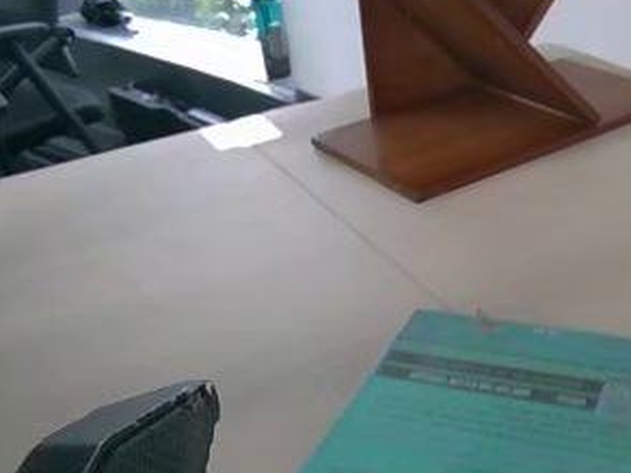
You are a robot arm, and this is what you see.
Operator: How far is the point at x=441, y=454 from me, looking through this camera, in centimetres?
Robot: 33.7
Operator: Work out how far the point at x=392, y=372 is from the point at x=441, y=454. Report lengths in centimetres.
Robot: 6.2
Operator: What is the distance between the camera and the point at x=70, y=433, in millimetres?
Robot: 81
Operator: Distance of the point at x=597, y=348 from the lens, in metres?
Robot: 0.376
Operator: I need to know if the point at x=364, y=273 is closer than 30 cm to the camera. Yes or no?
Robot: No.
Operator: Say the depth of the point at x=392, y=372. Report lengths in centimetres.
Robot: 39.2
